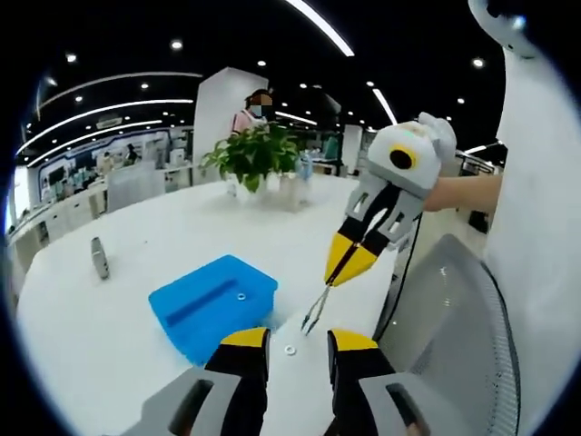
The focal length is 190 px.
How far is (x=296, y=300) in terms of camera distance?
31.1 cm

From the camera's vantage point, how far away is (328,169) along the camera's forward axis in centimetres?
244.0

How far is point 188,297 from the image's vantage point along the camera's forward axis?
0.26 metres

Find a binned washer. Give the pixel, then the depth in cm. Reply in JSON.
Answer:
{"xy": [241, 297], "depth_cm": 30.0}

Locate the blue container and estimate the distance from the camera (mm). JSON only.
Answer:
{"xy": [213, 304], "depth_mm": 274}

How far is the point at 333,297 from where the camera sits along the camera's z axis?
0.32 meters

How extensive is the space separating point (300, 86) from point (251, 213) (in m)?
3.92

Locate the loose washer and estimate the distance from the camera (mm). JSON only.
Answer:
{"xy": [289, 348], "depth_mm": 225}

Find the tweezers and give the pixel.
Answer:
(317, 308)

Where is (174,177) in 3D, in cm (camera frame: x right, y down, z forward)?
(-233.3, -108.4, 286.7)

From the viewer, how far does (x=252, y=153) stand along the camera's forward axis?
0.60 metres

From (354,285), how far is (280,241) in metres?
0.23

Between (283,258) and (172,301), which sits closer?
(172,301)

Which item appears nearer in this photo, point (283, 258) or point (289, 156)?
point (283, 258)

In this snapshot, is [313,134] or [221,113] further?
[313,134]

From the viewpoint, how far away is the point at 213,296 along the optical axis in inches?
11.36

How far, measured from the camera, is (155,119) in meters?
2.73

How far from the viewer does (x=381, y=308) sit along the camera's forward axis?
0.979ft

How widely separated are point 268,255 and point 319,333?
226 millimetres

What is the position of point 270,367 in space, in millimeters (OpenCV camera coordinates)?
(-38, 163, 195)

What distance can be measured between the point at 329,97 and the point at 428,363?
6.395ft

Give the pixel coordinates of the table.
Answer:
(109, 362)
